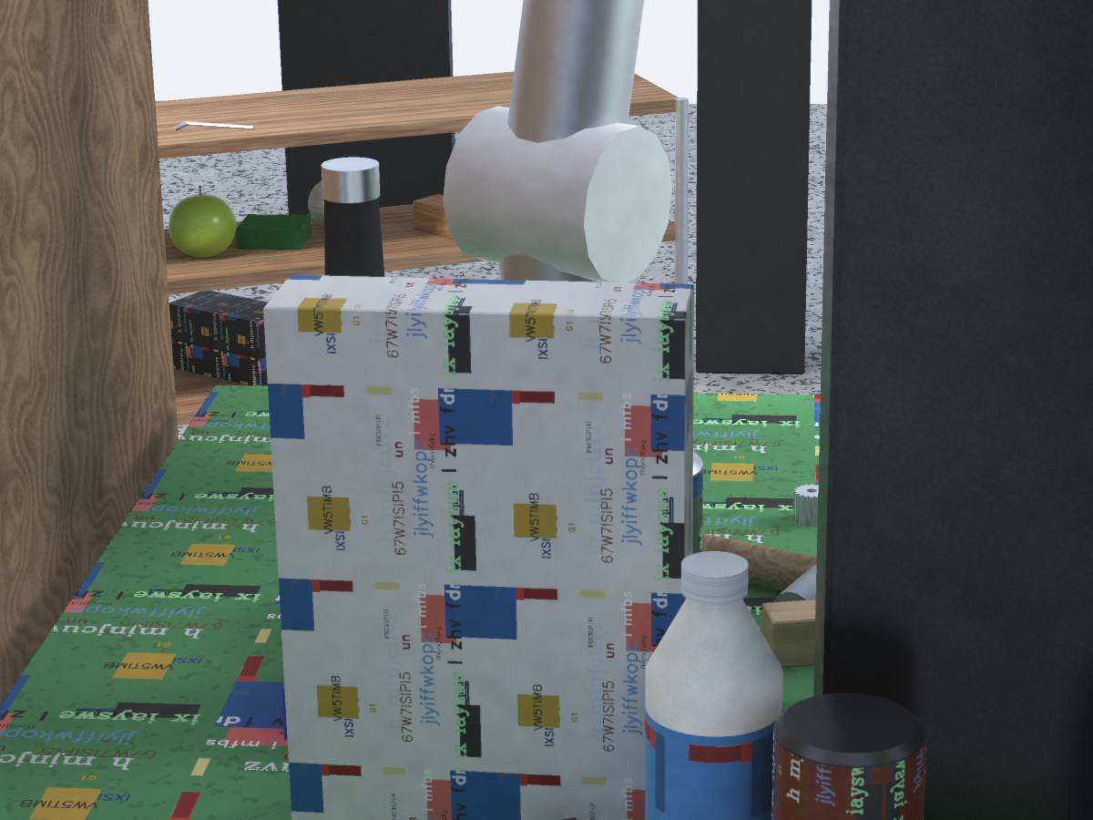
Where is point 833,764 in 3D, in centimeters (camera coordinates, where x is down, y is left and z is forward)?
(15.0, -12.1, 105.1)

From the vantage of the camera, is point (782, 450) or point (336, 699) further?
point (782, 450)

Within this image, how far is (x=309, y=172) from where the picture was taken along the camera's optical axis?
470.7 cm

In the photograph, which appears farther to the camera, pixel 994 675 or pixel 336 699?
pixel 336 699

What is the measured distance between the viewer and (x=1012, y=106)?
1.029 m

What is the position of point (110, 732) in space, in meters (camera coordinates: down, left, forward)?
(0.175, 0.237, 1.350)

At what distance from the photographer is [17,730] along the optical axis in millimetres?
1354

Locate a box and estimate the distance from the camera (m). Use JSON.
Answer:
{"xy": [475, 538], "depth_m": 1.164}

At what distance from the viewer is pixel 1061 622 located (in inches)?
43.47

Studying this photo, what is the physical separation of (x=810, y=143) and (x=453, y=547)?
435.9 centimetres

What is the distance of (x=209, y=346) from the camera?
2.630m

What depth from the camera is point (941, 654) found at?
111.5 cm

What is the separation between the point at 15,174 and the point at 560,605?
1.729ft

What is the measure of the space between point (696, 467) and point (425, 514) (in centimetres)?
25.8

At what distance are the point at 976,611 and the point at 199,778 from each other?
16.99 inches

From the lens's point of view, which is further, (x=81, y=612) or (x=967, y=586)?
(x=81, y=612)

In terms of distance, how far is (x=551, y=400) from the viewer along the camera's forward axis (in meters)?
1.136

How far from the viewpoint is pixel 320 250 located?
8.495 feet
